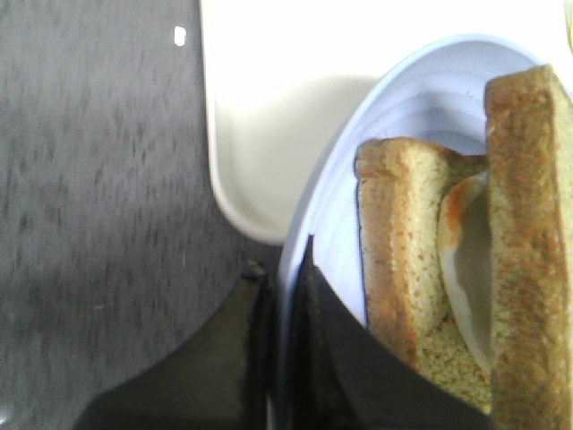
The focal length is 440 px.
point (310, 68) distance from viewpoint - 10.2 inches
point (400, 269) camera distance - 5.9 inches
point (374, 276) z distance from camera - 6.1 inches
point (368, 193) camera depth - 6.3 inches
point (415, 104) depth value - 6.8 inches
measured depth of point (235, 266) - 8.4 inches
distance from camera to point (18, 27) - 7.7 inches
